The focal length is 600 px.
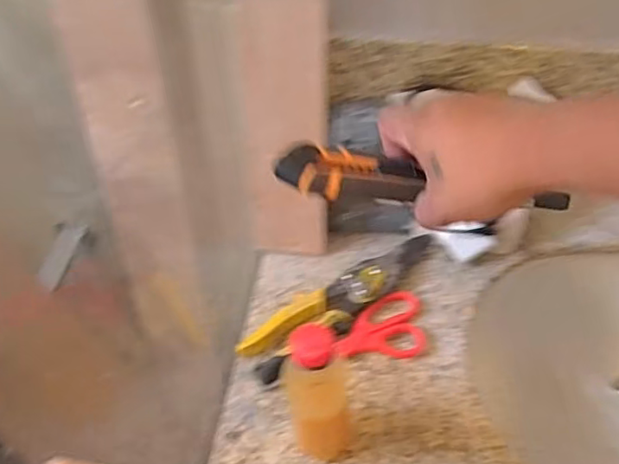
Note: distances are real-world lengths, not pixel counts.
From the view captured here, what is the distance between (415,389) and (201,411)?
337 millimetres

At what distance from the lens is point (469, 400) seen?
0.56 m

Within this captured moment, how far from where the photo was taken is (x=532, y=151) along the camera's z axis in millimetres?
321

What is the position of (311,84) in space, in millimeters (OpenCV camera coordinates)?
(2, -141, 574)

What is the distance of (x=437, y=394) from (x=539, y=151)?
1.057 feet

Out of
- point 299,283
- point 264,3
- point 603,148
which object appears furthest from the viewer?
point 299,283

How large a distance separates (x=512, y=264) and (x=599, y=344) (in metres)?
0.24

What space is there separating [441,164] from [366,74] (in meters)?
0.39

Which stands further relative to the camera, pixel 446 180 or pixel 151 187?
pixel 151 187

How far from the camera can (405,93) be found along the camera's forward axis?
0.69 metres

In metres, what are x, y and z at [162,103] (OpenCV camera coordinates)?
(-0.159, -0.139, 0.649)

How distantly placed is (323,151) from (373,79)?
1.074ft

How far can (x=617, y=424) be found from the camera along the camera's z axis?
68.5 centimetres

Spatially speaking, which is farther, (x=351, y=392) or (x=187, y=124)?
(x=187, y=124)

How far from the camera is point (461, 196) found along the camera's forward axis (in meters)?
0.36

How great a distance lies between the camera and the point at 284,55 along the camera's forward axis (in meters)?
0.57

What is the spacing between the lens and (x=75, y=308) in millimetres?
738

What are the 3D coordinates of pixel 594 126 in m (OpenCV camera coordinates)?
(0.141, -0.052, 0.297)

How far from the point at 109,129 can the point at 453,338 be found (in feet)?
1.42

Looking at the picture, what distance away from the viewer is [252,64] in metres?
0.59

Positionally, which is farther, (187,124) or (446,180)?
(187,124)

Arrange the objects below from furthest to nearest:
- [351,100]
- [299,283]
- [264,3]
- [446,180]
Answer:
1. [351,100]
2. [299,283]
3. [264,3]
4. [446,180]

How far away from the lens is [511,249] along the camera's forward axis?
0.66 metres
